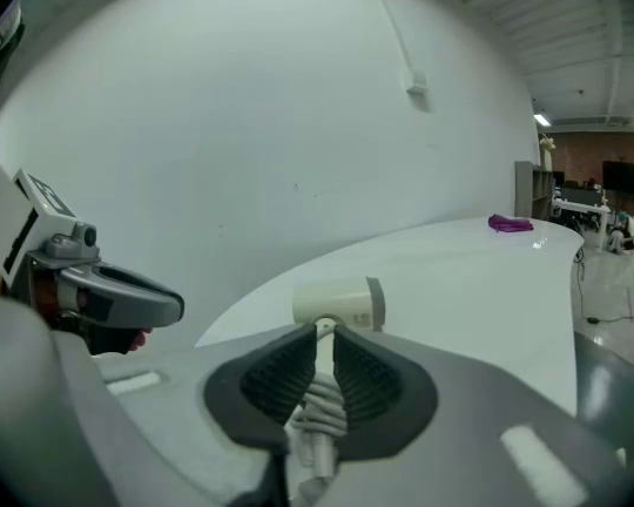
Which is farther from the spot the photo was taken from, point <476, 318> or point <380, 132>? Point <380, 132>
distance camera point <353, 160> 52.1 cm
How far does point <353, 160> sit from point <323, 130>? 13.6 cm
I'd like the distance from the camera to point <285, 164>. 48.0 cm
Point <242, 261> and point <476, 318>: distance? 57.4 cm
